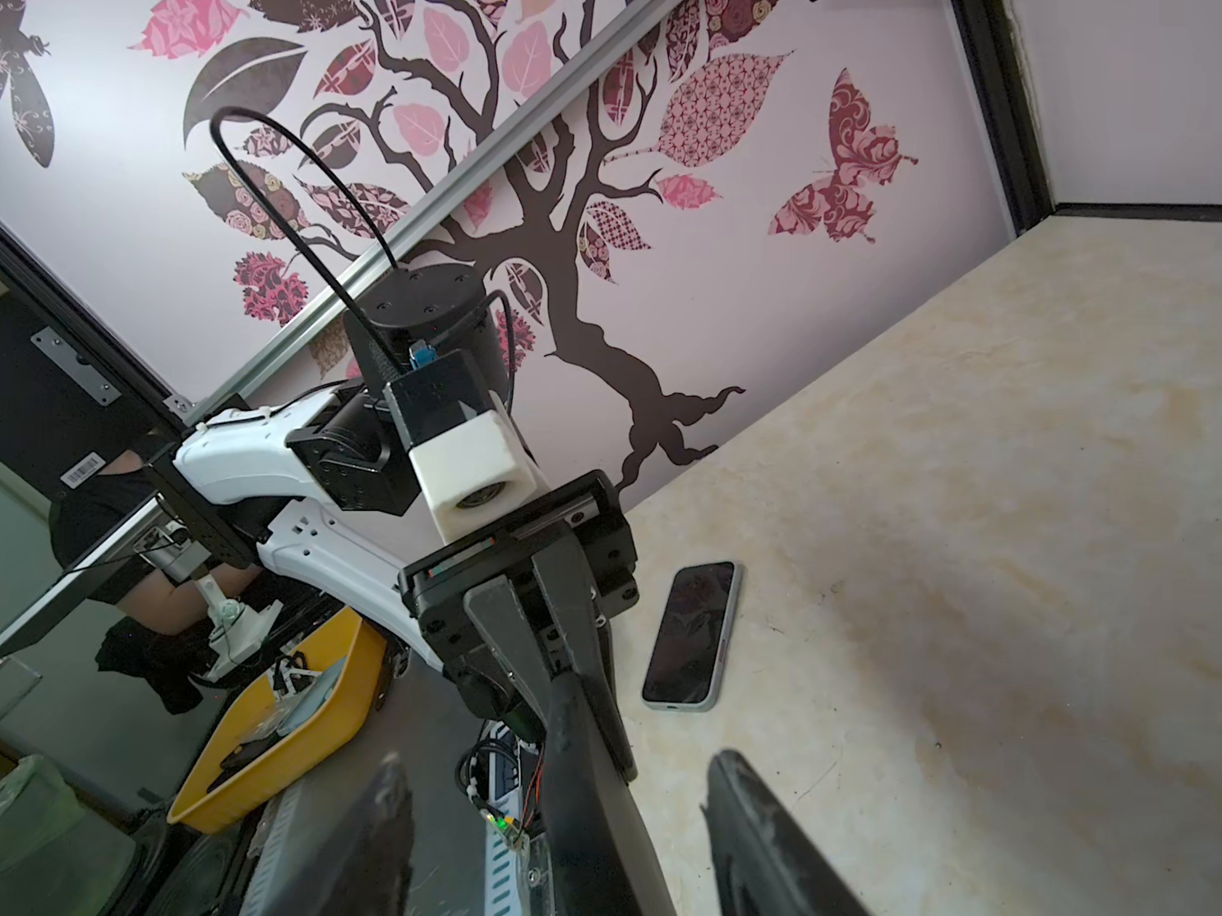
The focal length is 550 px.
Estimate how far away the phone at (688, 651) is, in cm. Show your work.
True size ≈ 14.7 cm
Edge pixels: (675, 709), (709, 563)
Apparent size = √((709 - 675)² + (709 - 563)²) = 150 px
Depth = focal length · true size / apparent size = 550 · 14.7 / 150 = 53.9 cm
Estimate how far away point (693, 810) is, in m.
0.410
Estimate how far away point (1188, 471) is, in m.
0.369
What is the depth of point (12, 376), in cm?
72.7
